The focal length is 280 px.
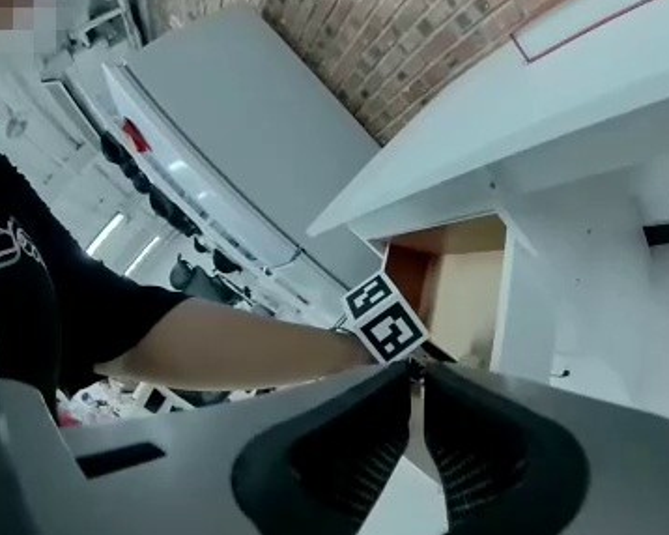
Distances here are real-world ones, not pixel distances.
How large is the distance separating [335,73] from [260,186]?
579 mm

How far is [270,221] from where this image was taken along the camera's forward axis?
910 millimetres

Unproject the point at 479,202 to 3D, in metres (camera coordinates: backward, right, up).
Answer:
(-0.266, 0.153, 0.067)

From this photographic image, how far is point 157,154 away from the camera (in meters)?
1.05

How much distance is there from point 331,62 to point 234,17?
0.43m

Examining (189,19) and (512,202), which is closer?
(512,202)

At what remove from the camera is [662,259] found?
0.49 meters

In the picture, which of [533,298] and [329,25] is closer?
[533,298]

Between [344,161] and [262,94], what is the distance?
0.39 meters

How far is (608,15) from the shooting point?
0.339 ft

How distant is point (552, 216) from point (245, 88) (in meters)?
1.01

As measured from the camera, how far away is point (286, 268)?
113.7cm

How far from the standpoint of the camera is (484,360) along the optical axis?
38.4cm

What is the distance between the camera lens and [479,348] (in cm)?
40.2

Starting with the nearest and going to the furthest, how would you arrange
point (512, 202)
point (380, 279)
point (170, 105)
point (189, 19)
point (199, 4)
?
point (512, 202), point (380, 279), point (170, 105), point (199, 4), point (189, 19)

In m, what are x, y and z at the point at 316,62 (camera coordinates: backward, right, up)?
(-1.011, -0.117, 0.842)

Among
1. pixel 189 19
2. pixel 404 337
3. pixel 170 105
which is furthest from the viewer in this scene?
pixel 189 19

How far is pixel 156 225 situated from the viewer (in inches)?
196.82

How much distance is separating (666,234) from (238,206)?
4.455 ft

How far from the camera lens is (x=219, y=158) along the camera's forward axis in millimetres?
850

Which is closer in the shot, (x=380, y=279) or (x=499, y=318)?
(x=499, y=318)

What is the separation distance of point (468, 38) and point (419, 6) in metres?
0.17

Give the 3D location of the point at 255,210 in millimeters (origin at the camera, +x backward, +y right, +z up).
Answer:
(-894, -254, 174)
